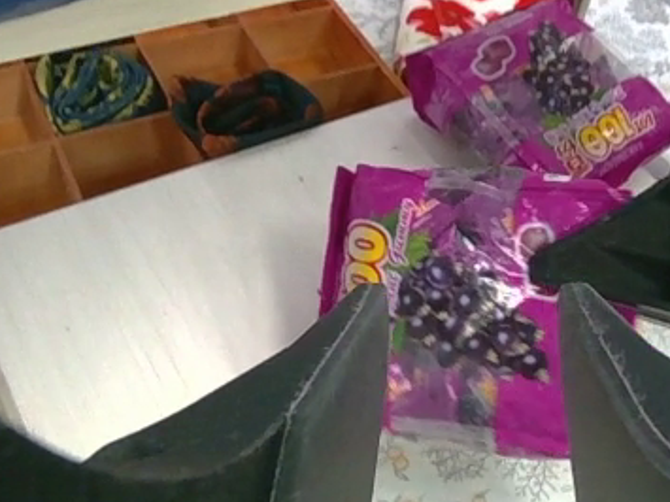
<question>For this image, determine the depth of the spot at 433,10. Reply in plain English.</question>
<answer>Measured from the camera, the spot at 433,10 is 0.758 metres away.</answer>
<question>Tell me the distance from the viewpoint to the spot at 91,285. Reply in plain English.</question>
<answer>Measured from the camera, the spot at 91,285 is 0.490 metres away.</answer>
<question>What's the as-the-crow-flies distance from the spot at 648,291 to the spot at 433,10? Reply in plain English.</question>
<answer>The spot at 648,291 and the spot at 433,10 are 0.479 metres apart.</answer>
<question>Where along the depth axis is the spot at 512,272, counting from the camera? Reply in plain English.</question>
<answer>The spot at 512,272 lies at roughly 0.381 metres from the camera.</answer>
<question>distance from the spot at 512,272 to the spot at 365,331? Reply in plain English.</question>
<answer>The 3D distance between the spot at 512,272 and the spot at 365,331 comes to 0.274 metres.</answer>
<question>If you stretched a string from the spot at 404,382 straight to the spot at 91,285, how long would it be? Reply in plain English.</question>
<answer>The straight-line distance between the spot at 404,382 and the spot at 91,285 is 0.201 metres.</answer>
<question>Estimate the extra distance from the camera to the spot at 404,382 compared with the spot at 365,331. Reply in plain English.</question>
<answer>The spot at 404,382 is farther from the camera than the spot at 365,331 by 0.267 metres.</answer>
